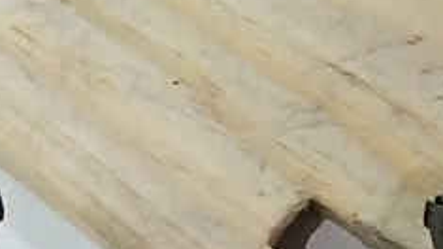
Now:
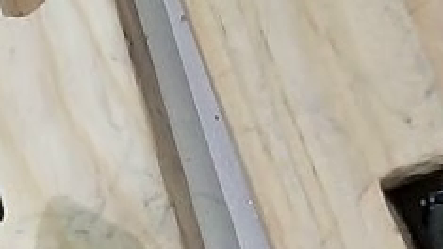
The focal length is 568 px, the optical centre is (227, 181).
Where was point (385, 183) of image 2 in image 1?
moved
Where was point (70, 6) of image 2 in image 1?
out of view
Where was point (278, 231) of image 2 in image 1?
moved
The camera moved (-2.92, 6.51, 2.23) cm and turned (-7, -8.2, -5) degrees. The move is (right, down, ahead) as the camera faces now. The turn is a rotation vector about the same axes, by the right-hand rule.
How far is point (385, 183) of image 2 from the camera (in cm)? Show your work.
Match in image 1: it moved, so can't triangulate
Depth ≈ 9.5 cm
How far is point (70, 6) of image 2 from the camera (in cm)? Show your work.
Match in image 1: out of view, so can't triangulate
Depth ≈ 12.2 cm
